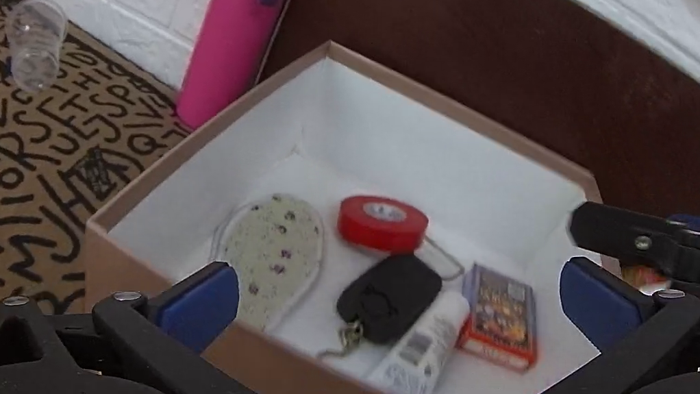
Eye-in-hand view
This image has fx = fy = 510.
1. Is the pink flask's center x pixel coordinate greater than the black key fob's?
Options: yes | no
no
2. Facing the lens head-on, would the dark wooden board at x=518, y=62 be off to your right or left?
Options: right | left
left
3. Imagine arms parked at each side of the frame. Which arm, right or left, would need to stretch less to reach the pink flask?
Options: left | right
left
